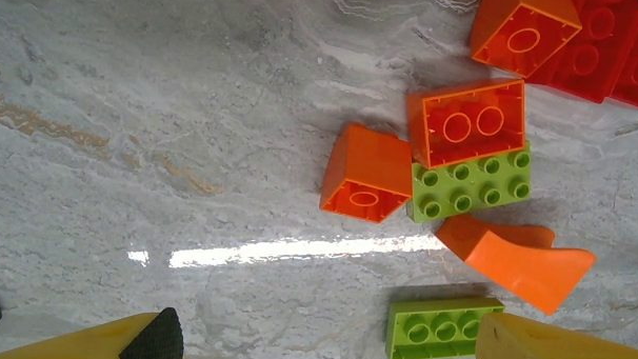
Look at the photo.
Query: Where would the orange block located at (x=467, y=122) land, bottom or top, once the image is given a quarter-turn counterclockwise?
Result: Top.
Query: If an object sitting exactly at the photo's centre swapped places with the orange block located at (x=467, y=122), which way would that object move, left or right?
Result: Right.
